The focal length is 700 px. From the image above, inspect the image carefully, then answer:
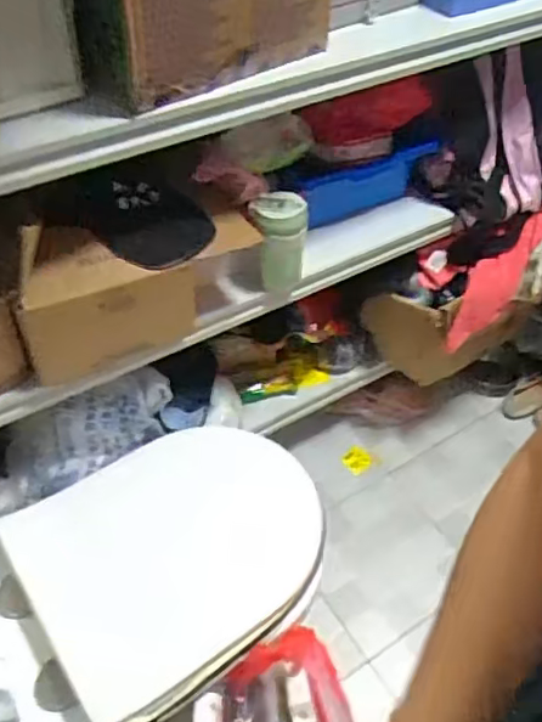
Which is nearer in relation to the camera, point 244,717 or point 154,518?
point 244,717

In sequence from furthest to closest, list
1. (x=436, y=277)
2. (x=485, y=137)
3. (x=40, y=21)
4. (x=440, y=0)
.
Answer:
(x=436, y=277) → (x=485, y=137) → (x=440, y=0) → (x=40, y=21)

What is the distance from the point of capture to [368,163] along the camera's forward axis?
4.085 ft

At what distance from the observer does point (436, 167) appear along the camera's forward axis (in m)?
1.25

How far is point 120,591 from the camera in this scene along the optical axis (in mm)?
1063

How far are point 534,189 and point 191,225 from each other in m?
0.70

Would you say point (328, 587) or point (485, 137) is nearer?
point (485, 137)

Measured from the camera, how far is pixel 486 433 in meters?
1.66

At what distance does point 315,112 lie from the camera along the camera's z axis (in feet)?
3.57

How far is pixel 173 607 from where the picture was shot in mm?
1073

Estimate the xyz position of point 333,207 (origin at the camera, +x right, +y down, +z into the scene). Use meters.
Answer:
(0.113, -0.277, 1.245)

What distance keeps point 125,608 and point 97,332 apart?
0.40 m

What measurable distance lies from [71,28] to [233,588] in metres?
0.81

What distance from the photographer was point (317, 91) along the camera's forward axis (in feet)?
3.04

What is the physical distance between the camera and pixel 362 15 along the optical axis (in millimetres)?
1003

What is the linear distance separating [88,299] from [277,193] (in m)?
0.34

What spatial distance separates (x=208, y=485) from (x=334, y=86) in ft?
2.10

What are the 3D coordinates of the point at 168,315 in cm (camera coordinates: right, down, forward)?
(-15.3, -6.9, 105.0)

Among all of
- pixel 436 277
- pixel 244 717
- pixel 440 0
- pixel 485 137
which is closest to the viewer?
pixel 244 717

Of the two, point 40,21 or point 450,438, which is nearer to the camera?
point 40,21

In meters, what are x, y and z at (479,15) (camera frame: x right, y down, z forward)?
(0.321, -0.532, 1.038)

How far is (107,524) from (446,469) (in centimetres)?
82.8

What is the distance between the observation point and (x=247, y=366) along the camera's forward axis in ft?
4.73
